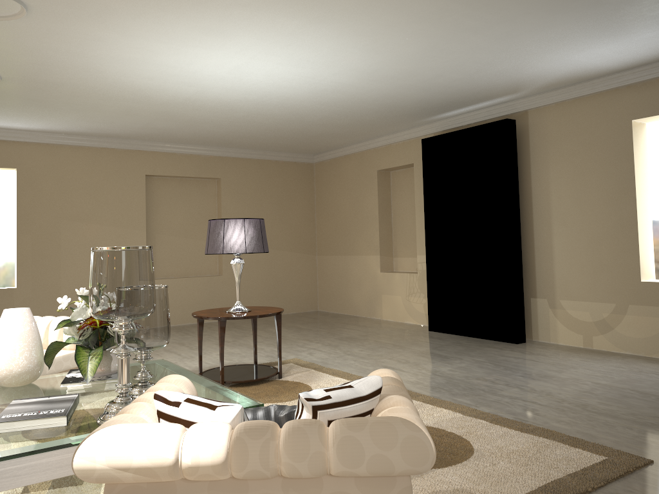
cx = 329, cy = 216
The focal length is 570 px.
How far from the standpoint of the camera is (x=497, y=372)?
4.23 meters

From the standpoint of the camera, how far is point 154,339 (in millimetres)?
2454

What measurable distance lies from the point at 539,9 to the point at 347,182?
186 inches

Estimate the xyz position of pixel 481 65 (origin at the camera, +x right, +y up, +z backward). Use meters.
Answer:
(1.21, 1.20, -4.52)

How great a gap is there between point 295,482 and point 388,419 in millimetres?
268

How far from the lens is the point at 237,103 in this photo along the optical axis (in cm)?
547

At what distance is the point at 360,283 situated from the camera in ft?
25.5

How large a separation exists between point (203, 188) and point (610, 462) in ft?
20.7

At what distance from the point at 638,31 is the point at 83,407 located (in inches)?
218

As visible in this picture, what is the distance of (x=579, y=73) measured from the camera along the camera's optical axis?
15.7 feet

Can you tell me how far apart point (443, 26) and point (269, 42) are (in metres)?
1.16

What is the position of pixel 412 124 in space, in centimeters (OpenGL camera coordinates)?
(97, 108, -666)

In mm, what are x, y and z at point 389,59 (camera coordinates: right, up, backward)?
(450, 1186, -4305)

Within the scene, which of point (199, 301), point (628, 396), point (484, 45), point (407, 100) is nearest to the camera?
point (628, 396)

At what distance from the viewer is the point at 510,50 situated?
4173mm

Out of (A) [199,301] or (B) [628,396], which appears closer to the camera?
(B) [628,396]

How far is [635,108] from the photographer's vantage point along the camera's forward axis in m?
4.71

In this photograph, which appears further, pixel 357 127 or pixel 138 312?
pixel 357 127

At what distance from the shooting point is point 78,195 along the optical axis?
22.2 ft

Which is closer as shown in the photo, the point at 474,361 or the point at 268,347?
the point at 474,361

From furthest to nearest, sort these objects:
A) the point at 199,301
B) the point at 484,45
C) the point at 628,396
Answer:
the point at 199,301, the point at 484,45, the point at 628,396

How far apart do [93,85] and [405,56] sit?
8.51 feet

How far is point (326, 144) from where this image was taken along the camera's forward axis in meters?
7.81
